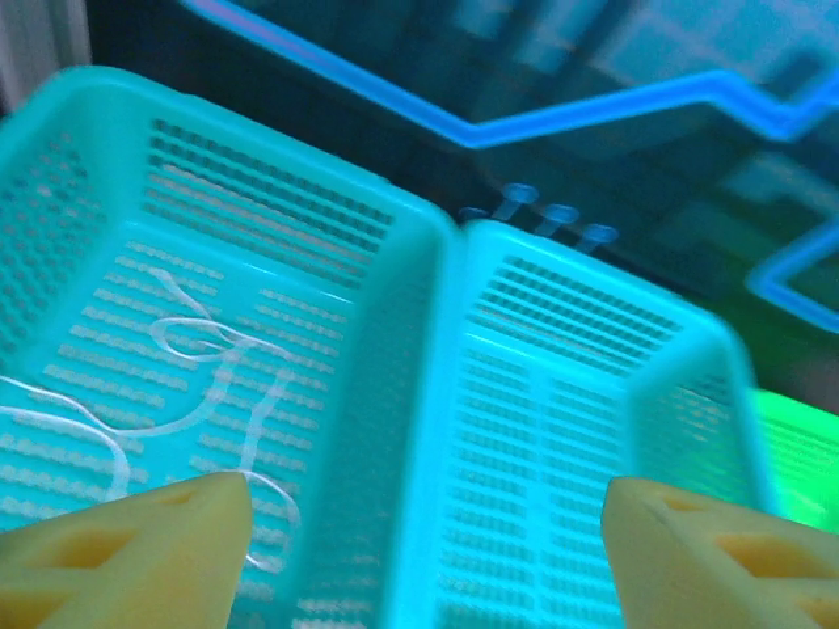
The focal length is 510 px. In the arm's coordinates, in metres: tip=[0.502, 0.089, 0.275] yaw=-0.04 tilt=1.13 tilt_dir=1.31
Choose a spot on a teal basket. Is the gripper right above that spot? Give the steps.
Teal basket: at (593, 379)
Going straight down, the gripper lands at: (237, 607)
Error right in the image ≈ 0.283 m
Error up in the image ≈ 0.201 m
Image right, in the arm's axes = (cos(yaw), sin(yaw)) = (cos(-0.04), sin(-0.04)) = (0.999, -0.040)
Image up, in the arm's axes = (-sin(yaw), cos(yaw)) = (0.040, 0.999)
Move = error right × image right + error up × image up = 0.283 × (0.999, -0.040) + 0.201 × (0.040, 0.999) = (0.291, 0.189) m
Target = tip + move = (0.502, 0.089) + (0.291, 0.189) = (0.793, 0.278) m
Length of the move = √(0.291² + 0.189²) = 0.347 m
Lined up (within 0.02 m)? 0.347 ≥ 0.02, so no
